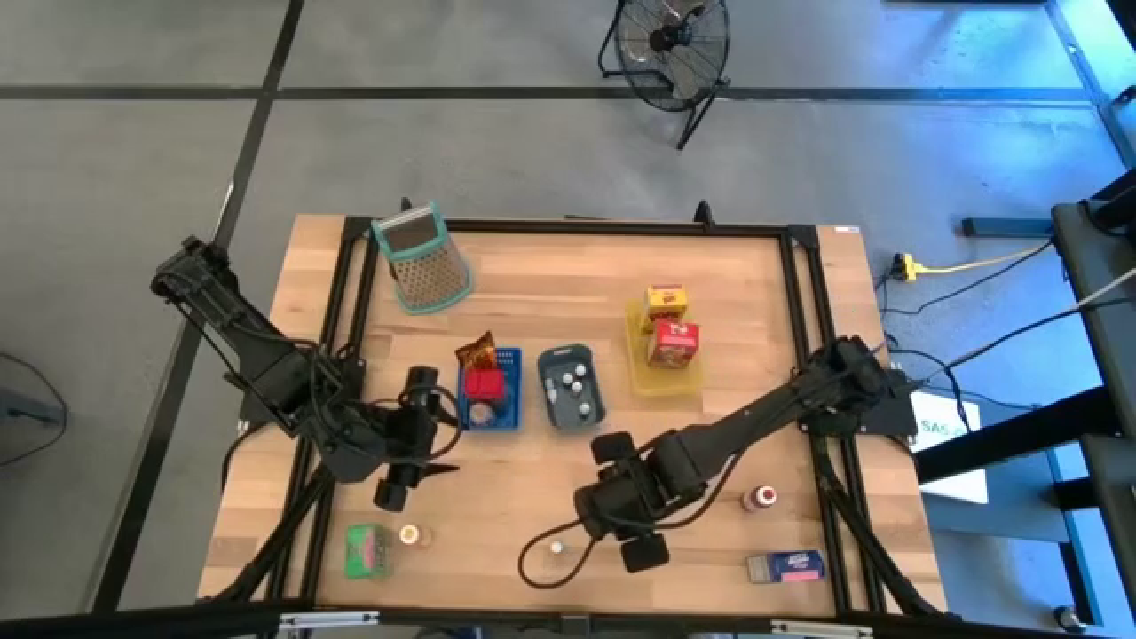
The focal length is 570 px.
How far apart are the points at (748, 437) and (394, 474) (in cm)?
42.9
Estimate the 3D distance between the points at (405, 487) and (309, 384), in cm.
17.2
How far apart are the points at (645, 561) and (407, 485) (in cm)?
32.4
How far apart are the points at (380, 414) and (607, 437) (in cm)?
32.0
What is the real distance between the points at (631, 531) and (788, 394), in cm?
30.0
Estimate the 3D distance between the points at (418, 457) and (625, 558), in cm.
31.4
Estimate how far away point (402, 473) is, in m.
0.700
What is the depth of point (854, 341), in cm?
68.7
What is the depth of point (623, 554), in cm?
75.8
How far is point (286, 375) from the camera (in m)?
0.609
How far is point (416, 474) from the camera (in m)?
0.709
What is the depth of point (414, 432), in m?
0.652
